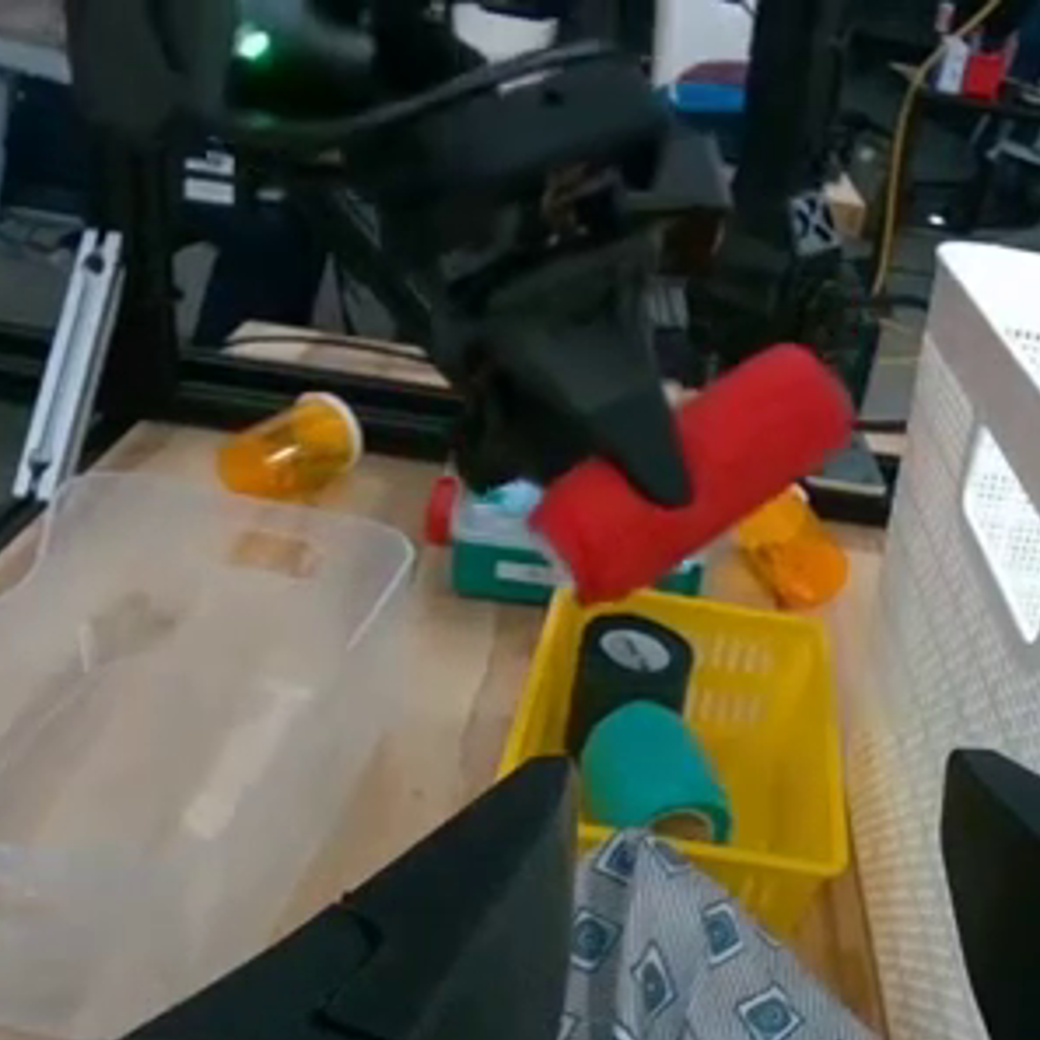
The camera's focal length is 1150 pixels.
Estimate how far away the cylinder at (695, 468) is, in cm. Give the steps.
Physical size ≈ 10.0 cm
Edges: (560, 559), (834, 376)
Size in pixels = √((834 - 560)² + (559 - 376)²) = 329 px
Depth = focal length × physical size / size in pixels = 1150 × 10.0 / 329 = 35.0 cm
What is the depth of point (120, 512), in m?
0.516
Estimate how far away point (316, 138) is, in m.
0.325
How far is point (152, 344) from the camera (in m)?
0.650
